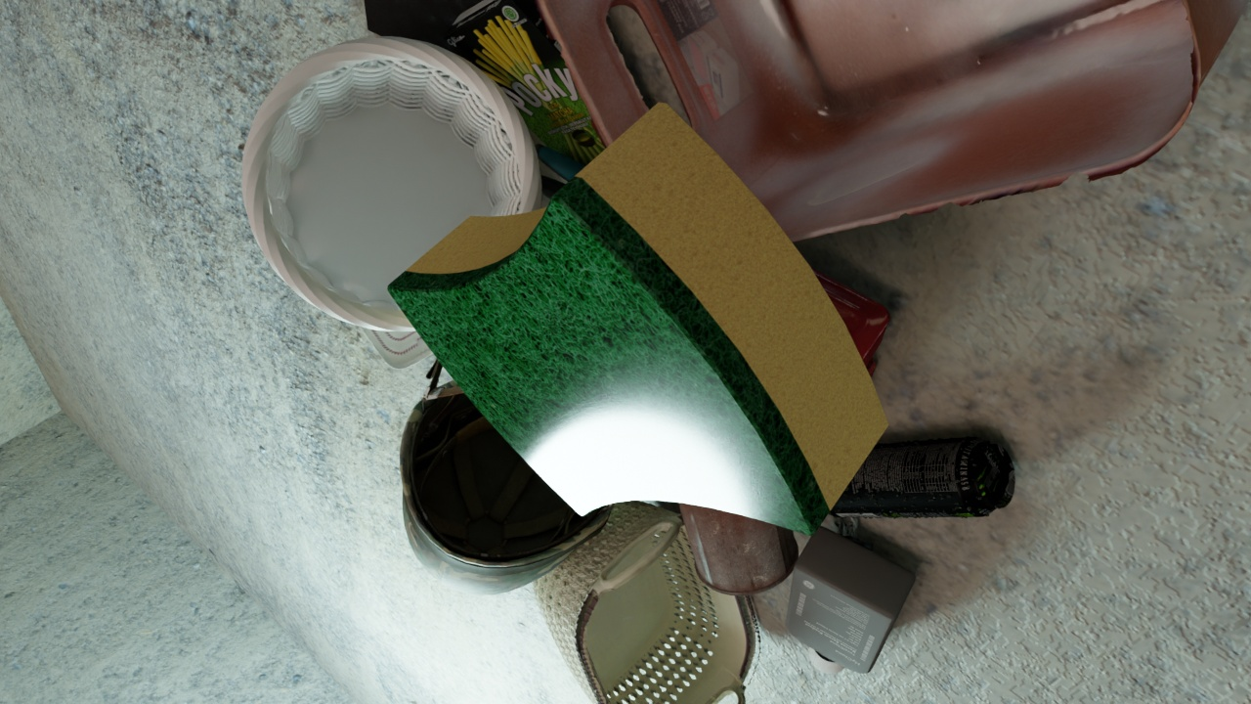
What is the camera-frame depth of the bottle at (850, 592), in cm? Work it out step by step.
Opposite edges: (868, 549), (815, 652)
Physical size parallel to the image plane ≈ 9.8 cm
Size in pixels = √((868 − 815)² + (652 − 549)²) = 116 px
Focal length ≈ 900 px
Depth = focal length × physical size / size in pixels = 900 × 9.8 / 116 = 76.0 cm
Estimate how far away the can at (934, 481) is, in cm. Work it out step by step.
Opposite edges: (852, 479), (1015, 479)
Physical size parallel to the image plane ≈ 11.4 cm
Size in pixels = 1015 − 852 = 163 px
Depth = focal length × physical size / size in pixels = 900 × 11.4 / 163 = 62.9 cm
